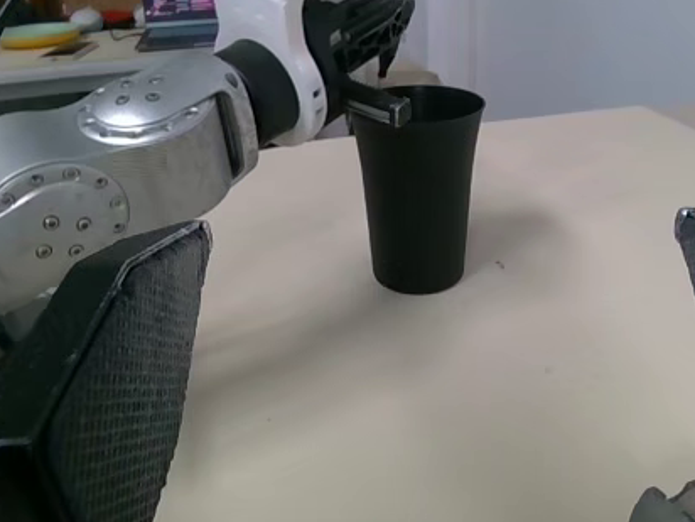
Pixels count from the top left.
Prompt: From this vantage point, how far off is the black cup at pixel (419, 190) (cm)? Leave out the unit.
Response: 37.0

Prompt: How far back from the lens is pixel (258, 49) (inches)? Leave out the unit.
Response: 11.0

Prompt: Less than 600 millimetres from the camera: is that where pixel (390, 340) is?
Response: Yep.

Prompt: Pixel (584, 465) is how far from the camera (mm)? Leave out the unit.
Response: 282

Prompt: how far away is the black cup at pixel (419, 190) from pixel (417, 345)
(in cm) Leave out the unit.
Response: 8.5

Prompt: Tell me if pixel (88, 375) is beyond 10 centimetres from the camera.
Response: Nope.

